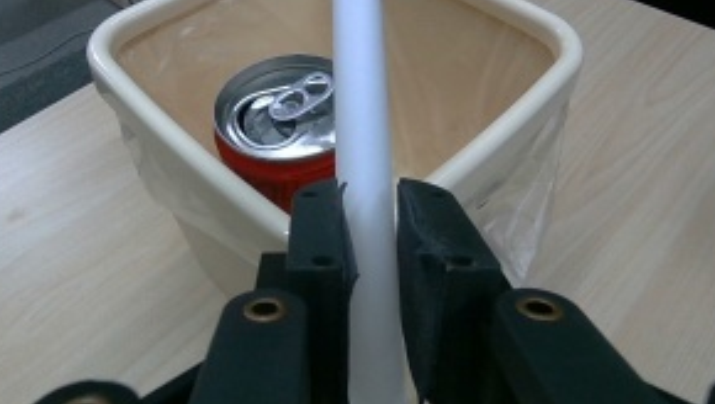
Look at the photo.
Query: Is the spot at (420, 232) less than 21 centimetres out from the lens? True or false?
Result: true
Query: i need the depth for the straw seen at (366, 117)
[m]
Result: Estimated at 0.117 metres.
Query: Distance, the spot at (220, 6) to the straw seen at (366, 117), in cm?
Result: I'd say 16.7 centimetres.
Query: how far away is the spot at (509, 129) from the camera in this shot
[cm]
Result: It's about 18.4 centimetres away.
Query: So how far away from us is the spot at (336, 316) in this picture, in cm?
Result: Depth: 7.9 centimetres.
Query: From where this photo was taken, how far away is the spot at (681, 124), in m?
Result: It's about 0.397 metres away.
